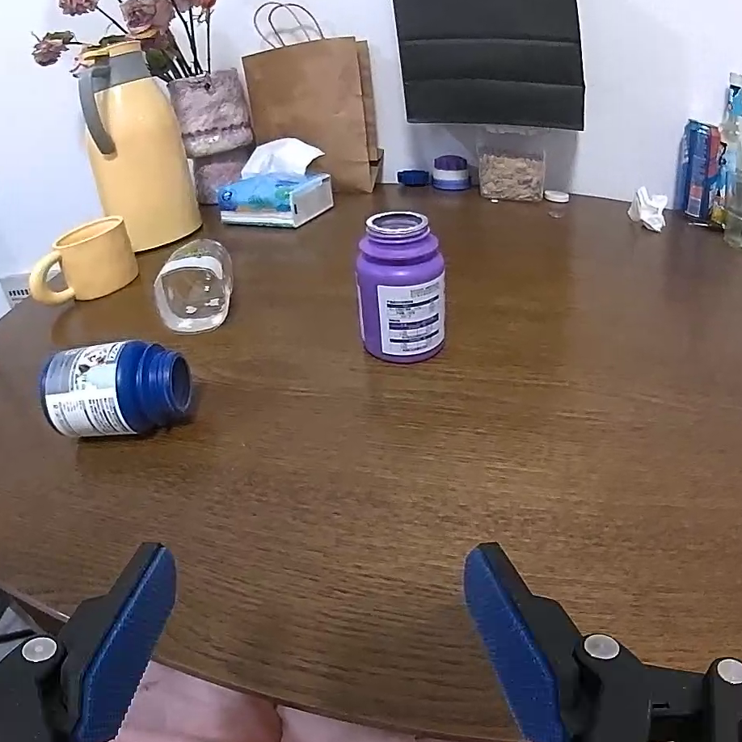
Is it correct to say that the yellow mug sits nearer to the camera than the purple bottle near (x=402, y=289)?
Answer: no
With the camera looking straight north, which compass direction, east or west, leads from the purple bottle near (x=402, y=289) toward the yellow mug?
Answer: west
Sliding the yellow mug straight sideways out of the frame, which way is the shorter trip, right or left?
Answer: left
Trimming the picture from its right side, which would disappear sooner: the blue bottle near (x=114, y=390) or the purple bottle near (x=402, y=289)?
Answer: the purple bottle
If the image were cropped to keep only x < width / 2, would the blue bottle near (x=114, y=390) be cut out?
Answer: no
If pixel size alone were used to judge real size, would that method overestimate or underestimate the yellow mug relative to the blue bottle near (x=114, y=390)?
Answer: underestimate
